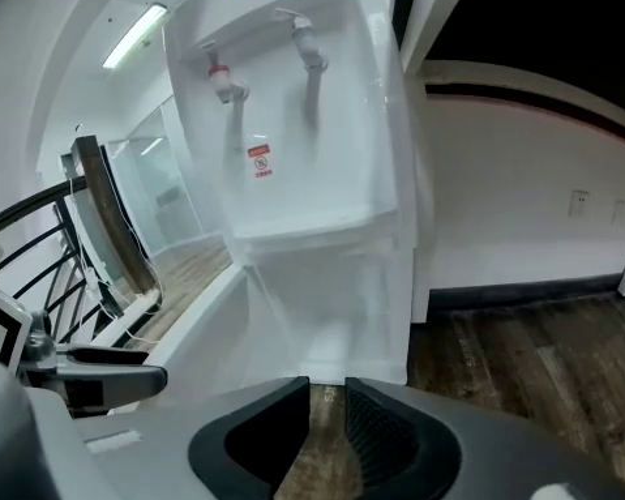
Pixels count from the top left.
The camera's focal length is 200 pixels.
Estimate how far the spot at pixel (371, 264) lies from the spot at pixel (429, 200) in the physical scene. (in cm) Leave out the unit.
28.1
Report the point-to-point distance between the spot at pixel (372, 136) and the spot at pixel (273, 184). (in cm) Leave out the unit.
15.0
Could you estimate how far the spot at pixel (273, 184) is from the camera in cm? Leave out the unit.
28.5
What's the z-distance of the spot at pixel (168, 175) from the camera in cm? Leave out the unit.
280.5
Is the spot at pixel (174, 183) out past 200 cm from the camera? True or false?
True.
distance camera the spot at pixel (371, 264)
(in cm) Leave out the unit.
27.7
